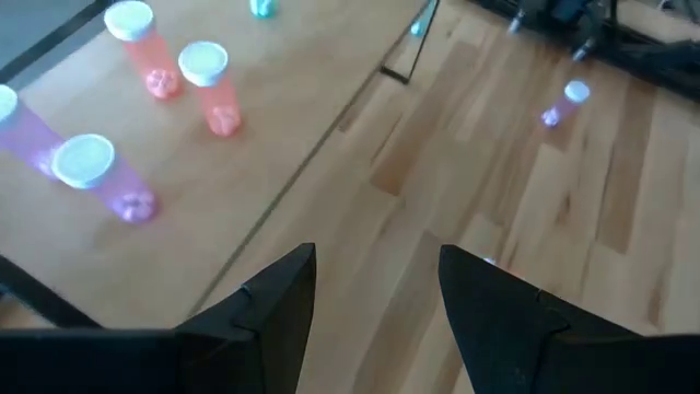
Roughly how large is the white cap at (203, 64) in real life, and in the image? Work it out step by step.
Real span ≈ 2.6 cm
Opposite edges: (178, 64), (226, 64)
Span in the image = 226 - 178 = 48 px
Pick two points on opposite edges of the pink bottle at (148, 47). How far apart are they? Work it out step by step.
Real span ≈ 2.3 cm
Opposite edges: (130, 57), (163, 40)
Span in the image = sqrt((163 - 130)^2 + (57 - 40)^2) = 37 px
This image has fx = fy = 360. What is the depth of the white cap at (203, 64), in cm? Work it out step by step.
Depth = focal length * real span / span in the image = 360 * 2.6 / 48 = 19.5 cm
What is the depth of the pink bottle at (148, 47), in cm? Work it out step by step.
Depth = focal length * real span / span in the image = 360 * 2.3 / 37 = 22.4 cm
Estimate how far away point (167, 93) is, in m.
0.252
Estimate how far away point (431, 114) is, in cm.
46.0
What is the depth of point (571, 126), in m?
0.476
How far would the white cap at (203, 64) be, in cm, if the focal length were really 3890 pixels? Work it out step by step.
Depth = focal length * real span / span in the image = 3890 * 2.6 / 48 = 210.7 cm
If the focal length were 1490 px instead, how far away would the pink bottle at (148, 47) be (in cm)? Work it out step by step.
Depth = focal length * real span / span in the image = 1490 * 2.3 / 37 = 92.6 cm
